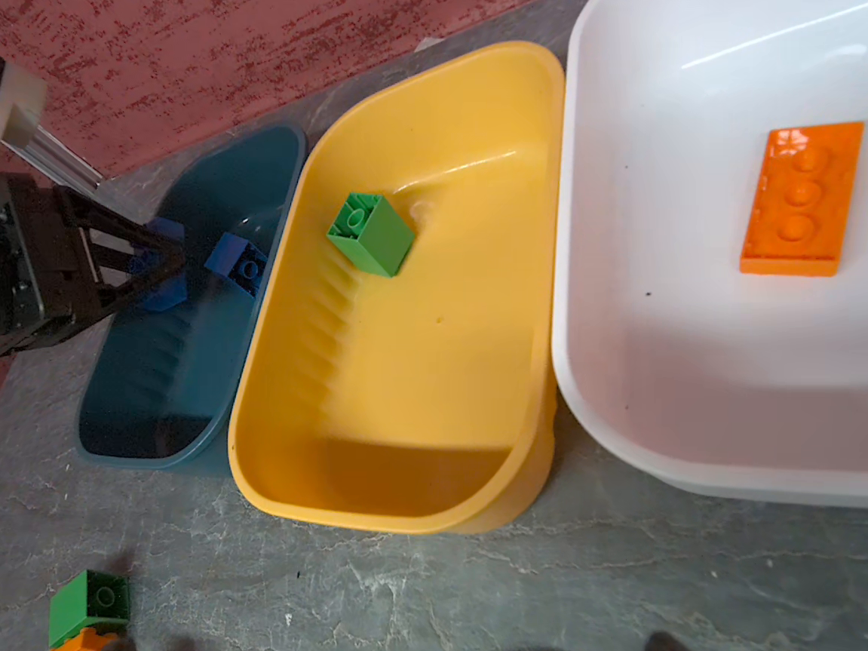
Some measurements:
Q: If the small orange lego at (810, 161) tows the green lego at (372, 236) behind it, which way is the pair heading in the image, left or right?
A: right
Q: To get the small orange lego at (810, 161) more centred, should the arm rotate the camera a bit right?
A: yes
